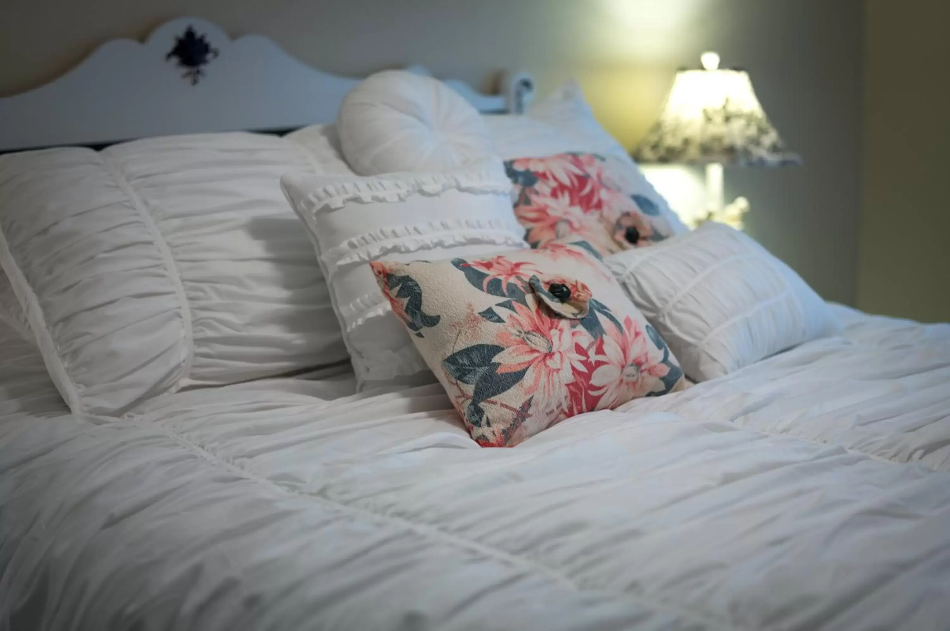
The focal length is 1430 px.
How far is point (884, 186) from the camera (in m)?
4.466
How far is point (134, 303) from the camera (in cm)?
233.0
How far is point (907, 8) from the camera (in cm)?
430.8
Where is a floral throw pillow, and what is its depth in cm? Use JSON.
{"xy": [527, 337], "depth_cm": 222.2}
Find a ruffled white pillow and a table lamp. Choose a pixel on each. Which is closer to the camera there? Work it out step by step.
Ruffled white pillow: pixel (400, 238), depth ≈ 239.3 cm
Table lamp: pixel (713, 132), depth ≈ 353.0 cm
Comparison: 239.3 < 353.0
Answer: ruffled white pillow
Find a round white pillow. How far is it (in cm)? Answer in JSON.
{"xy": [409, 125], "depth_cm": 272.3}
